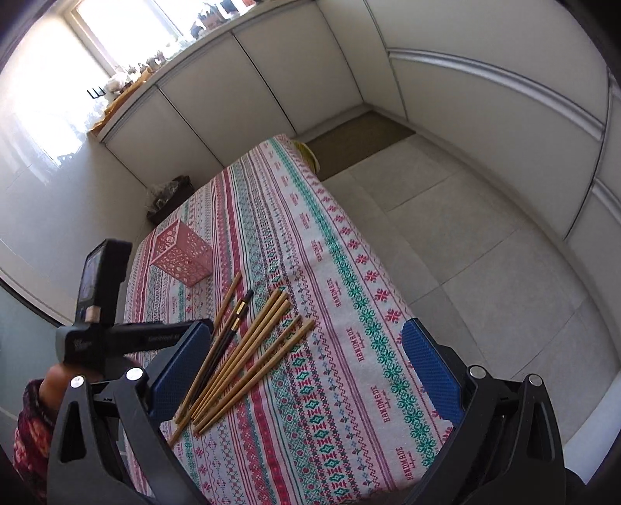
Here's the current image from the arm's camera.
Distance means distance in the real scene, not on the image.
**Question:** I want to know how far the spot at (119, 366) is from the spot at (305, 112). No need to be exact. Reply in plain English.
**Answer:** A string stretched from the spot at (119, 366) to the spot at (305, 112) would measure 1.21 m.

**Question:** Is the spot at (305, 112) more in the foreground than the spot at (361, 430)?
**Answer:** Nope

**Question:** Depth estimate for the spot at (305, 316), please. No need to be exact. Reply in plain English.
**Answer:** The range from the camera to the spot at (305, 316) is 0.29 m.

